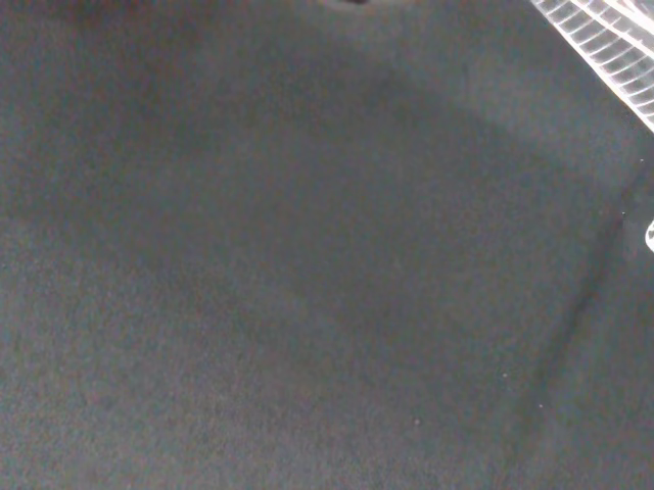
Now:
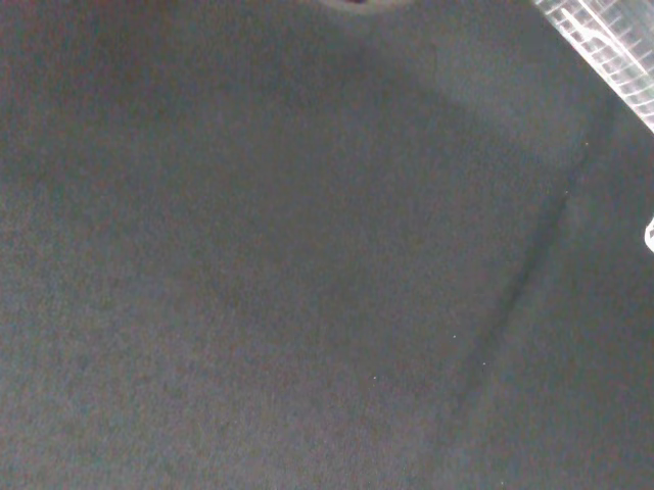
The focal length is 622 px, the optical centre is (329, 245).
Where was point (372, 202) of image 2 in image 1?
[406, 230]
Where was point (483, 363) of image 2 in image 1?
[540, 405]
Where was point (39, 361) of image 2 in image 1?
[64, 402]
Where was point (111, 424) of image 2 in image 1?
[137, 469]
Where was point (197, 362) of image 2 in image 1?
[225, 403]
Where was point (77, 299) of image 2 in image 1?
[103, 337]
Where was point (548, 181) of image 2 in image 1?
[600, 201]
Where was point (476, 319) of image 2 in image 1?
[529, 354]
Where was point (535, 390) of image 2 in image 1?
[603, 436]
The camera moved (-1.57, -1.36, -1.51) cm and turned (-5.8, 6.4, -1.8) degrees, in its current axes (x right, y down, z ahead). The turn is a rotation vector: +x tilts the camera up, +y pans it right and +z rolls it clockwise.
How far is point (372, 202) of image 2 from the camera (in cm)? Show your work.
Match in image 1: (406, 230)
Lens distortion: small
Corrected for the turn = (406, 230) rotated by (5.8, -6.4, 1.8) degrees = (338, 168)
Disparity in x = 338 - 372 = -34 px
Pixels from centre = 338 - 329 = 9 px
Depth = (focal length * move right - pixels from centre * move ahead) / disparity = (622 * (-1.57) - 9 * (-1.51)) / (-34) = (-976.54 - (-13.59)) / (-34) = -962.95 / (-34) = 28.3 cm
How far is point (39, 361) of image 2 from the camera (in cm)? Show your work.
Match in image 1: (64, 402)
Lens distortion: small
Corrected for the turn = (64, 402) rotated by (5.8, -6.4, 1.8) degrees = (-20, 334)
Disparity in x = -20 - 39 = -59 px
Pixels from centre = -20 - 329 = -349 px
Depth = (focal length * move right - pixels from centre * move ahead) / disparity = (622 * (-1.57) - (-349) * (-1.51)) / (-59) = (-976.54 - 526.99) / (-59) = -1503.53 / (-59) = 25.5 cm
